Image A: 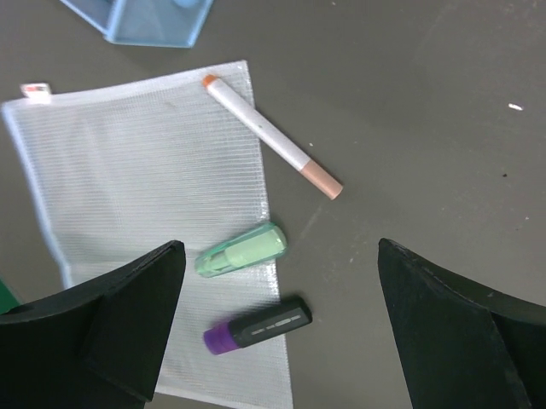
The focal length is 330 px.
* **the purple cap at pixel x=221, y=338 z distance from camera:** 0.298 m
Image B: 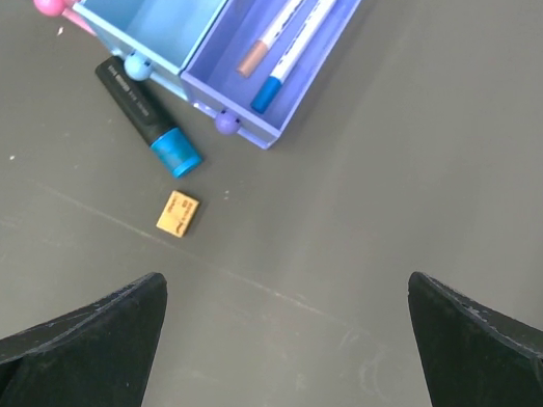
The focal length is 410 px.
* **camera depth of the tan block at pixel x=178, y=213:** 0.327 m
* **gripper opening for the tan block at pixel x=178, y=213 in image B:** 0.023 m
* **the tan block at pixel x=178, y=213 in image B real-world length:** 0.034 m
